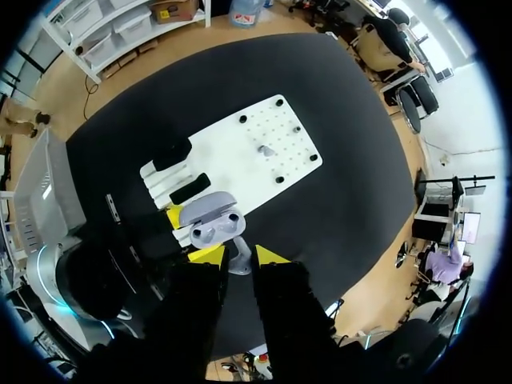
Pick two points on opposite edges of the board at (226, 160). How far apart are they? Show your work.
True span ~ 16.0 cm
Endpoints: (205, 127), (256, 208)
Apparent span = sqrt((256 - 205)**2 + (208 - 127)**2) = 96 px
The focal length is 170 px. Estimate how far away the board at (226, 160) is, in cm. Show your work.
Depth = focal length * true span / apparent span = 170 * 16.0 / 96 = 28.3 cm
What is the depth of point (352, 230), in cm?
31.5
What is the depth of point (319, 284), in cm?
30.3
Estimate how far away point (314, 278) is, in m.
0.301
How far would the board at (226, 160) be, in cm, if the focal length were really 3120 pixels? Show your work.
Depth = focal length * true span / apparent span = 3120 * 16.0 / 96 = 520.0 cm
